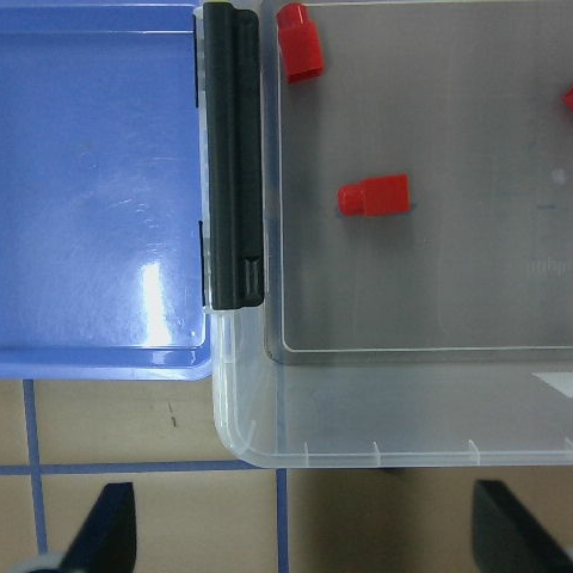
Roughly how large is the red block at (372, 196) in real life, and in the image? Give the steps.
True size: about 5.8 cm
Edge pixels: (338, 200), (408, 192)
Apparent size = sqrt((408 - 338)^2 + (200 - 192)^2) = 70 px
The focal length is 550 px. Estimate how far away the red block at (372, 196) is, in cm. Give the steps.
Distance from the camera = focal length * true size / apparent size = 550 * 5.8 / 70 = 45.6 cm
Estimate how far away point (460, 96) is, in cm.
48.4
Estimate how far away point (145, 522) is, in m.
0.54
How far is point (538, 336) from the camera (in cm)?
50.7
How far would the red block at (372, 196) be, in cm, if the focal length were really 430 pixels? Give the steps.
Distance from the camera = focal length * true size / apparent size = 430 * 5.8 / 70 = 35.6 cm
